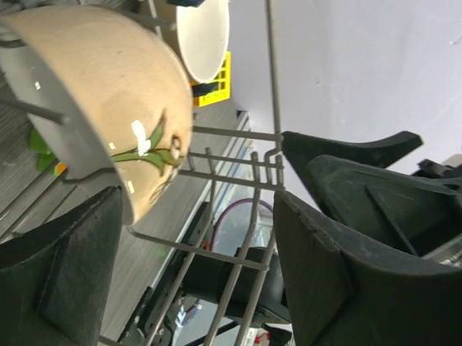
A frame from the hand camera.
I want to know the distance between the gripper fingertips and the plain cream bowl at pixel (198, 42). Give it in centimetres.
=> Approx. 25.4 cm
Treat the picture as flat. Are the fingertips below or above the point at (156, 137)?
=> Below
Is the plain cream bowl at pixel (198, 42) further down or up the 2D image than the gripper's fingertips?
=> Up
